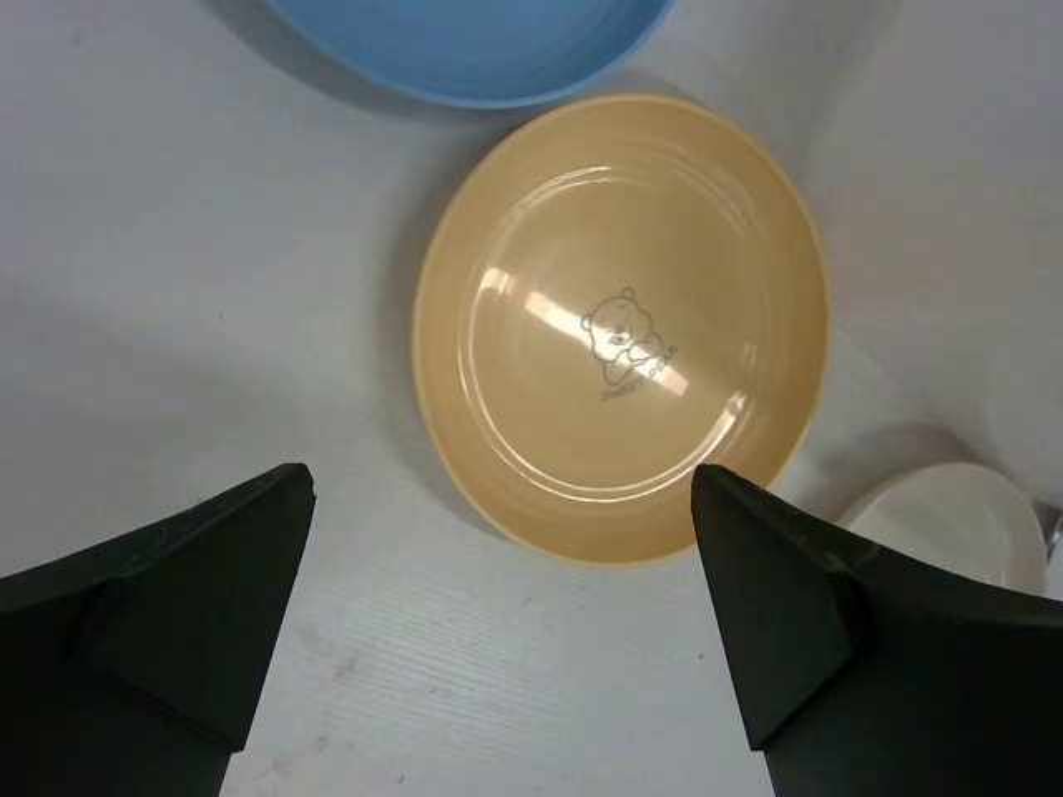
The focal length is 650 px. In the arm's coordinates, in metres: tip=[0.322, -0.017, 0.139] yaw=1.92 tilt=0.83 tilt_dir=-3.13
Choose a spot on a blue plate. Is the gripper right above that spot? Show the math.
Blue plate: pixel (467, 53)
Going straight down, the gripper lands at: (425, 421)
Error right in the image ≈ 0.022 m
Error up in the image ≈ 0.141 m
Image right, in the arm's axes = (cos(yaw), sin(yaw)) = (cos(1.92), sin(1.92)) = (-0.342, 0.940)
Image up, in the arm's axes = (-sin(yaw), cos(yaw)) = (-0.940, -0.342)
Move = error right × image right + error up × image up = 0.022 × (-0.342, 0.940) + 0.141 × (-0.940, -0.342) = (-0.140, -0.028) m
Target = tip + move = (0.322, -0.017) + (-0.140, -0.028) = (0.182, -0.045) m
Length of the move = √((-0.140)² + (-0.028)²) = 0.143 m
Lined up (within 0.02 m)? 0.143 ≥ 0.02, so no
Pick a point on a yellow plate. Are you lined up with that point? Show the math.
Yellow plate: pixel (622, 324)
Going straight down, the gripper lands at: (425, 421)
Error right in the image ≈ 0.093 m
Error up in the image ≈ 0.037 m
Image right, in the arm's axes = (cos(yaw), sin(yaw)) = (cos(1.92), sin(1.92)) = (-0.342, 0.940)
Image up, in the arm's axes = (-sin(yaw), cos(yaw)) = (-0.940, -0.342)
Move = error right × image right + error up × image up = 0.093 × (-0.342, 0.940) + 0.037 × (-0.940, -0.342) = (-0.067, 0.075) m
Target = tip + move = (0.322, -0.017) + (-0.067, 0.075) = (0.255, 0.058) m
Length of the move = √((-0.067)² + 0.075²) = 0.101 m
Lined up (within 0.02 m)? 0.101 ≥ 0.02, so no
